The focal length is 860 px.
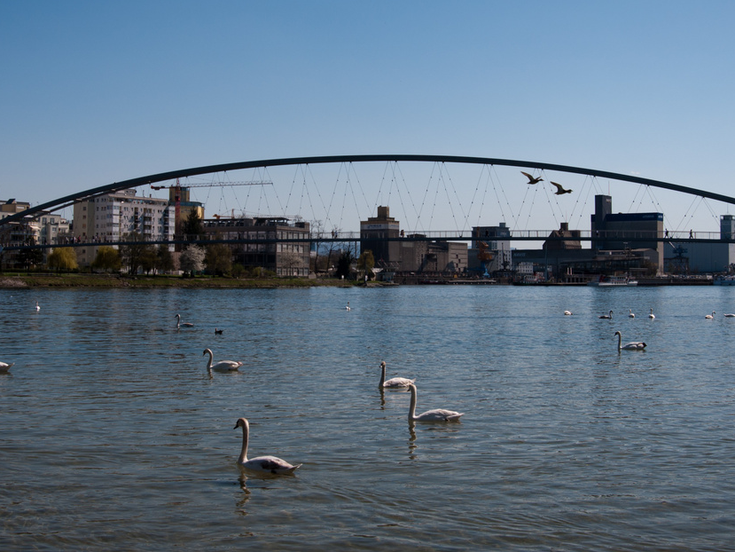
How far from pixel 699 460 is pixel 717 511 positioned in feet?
10.3

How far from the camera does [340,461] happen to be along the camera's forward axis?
1303 cm

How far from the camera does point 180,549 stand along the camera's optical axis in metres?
8.93

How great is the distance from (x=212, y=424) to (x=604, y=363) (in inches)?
703

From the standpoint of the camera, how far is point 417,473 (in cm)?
1237

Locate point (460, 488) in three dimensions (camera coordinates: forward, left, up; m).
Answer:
(11.57, -1.22, -2.79)

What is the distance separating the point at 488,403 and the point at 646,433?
431cm

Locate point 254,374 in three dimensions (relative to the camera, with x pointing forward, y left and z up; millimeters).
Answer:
(24398, 3212, -2766)

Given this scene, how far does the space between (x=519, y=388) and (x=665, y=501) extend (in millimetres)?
11363

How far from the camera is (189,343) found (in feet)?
117

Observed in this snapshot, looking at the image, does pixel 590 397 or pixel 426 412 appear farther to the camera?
pixel 590 397

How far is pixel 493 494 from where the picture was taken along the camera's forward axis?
1126cm

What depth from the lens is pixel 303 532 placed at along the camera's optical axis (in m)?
9.60

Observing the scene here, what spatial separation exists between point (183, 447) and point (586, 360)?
66.1 ft

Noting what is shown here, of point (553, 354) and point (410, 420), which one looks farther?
point (553, 354)

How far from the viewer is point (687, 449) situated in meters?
14.5

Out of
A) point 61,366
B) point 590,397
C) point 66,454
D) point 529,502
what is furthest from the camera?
point 61,366

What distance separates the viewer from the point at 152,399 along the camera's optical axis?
753 inches

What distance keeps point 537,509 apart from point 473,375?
48.6 feet

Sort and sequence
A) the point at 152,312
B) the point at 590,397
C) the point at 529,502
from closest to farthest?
the point at 529,502
the point at 590,397
the point at 152,312

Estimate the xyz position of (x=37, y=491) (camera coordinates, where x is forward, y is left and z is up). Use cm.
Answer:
(1093, 417, -270)

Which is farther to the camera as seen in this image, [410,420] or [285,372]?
[285,372]

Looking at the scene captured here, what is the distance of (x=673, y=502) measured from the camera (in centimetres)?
1106
